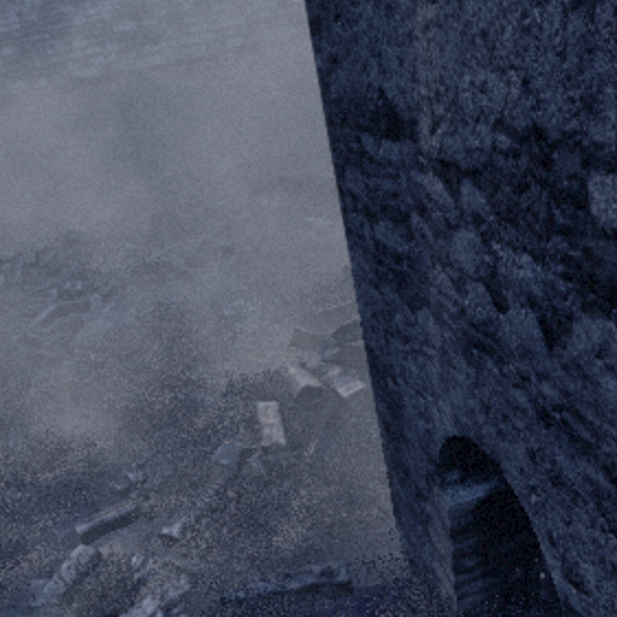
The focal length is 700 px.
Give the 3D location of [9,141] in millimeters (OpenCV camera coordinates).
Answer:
(-7467, -3963, 19236)

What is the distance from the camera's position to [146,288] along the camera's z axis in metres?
11.8

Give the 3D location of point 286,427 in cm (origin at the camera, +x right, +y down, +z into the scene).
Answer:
(-19, 113, 645)

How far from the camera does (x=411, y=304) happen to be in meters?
3.26

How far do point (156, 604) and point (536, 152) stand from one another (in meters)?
4.26

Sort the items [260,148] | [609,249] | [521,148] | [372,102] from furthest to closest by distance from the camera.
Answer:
[260,148], [372,102], [521,148], [609,249]

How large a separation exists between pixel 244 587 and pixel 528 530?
2.11 m

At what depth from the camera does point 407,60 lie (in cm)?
263

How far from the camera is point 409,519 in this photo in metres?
4.42

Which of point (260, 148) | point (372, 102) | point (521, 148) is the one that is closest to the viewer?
point (521, 148)

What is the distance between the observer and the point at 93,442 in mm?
6899

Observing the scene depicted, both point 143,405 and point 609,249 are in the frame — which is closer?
point 609,249

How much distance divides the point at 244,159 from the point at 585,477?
18.1 meters

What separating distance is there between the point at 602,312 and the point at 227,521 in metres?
4.09

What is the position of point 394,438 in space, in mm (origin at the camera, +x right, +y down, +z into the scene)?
(535, 819, 4251)

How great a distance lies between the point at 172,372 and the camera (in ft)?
26.3

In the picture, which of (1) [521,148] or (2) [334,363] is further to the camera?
(2) [334,363]

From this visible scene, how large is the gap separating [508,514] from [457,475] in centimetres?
39

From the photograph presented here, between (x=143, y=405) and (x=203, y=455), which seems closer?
(x=203, y=455)

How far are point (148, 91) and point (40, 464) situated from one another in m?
14.5

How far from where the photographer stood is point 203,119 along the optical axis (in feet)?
66.2

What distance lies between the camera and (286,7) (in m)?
20.4

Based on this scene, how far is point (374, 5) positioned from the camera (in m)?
2.83
